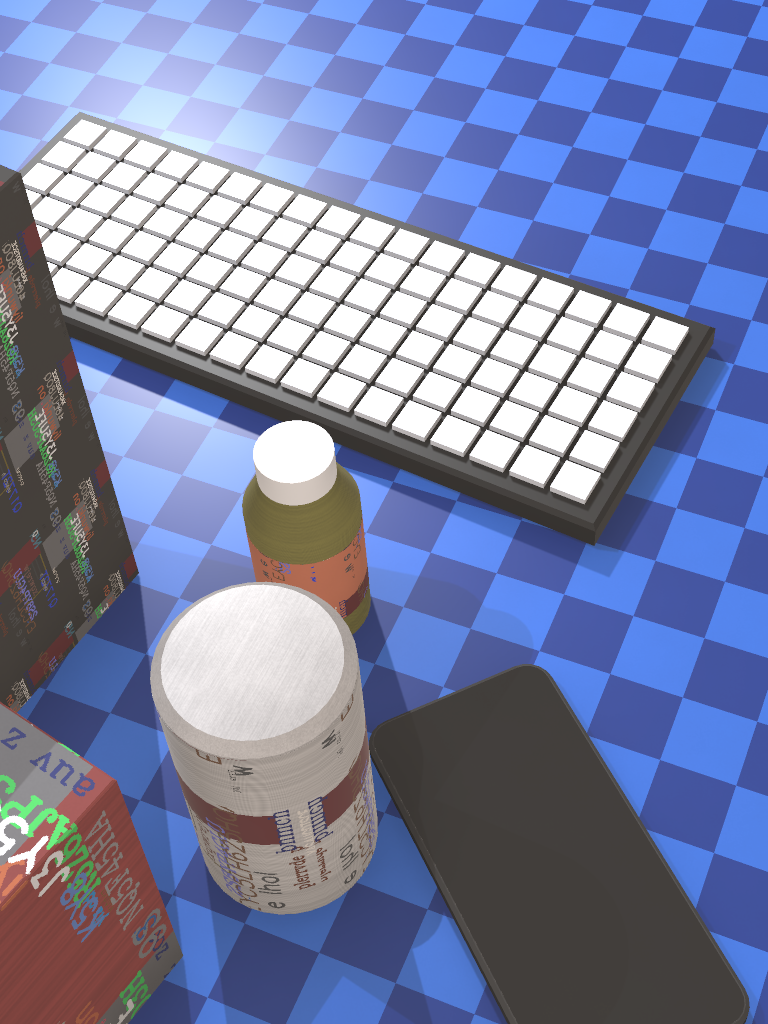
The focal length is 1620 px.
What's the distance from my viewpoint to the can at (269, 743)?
About 49.2cm.
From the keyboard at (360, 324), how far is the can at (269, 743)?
About 29.7cm.
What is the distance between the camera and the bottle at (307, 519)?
About 59.8cm.
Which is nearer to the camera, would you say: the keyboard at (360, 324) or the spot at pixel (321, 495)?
The spot at pixel (321, 495).
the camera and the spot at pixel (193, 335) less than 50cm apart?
No.
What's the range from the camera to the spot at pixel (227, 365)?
About 73.6cm.
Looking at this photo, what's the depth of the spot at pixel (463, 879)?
About 58.2cm.
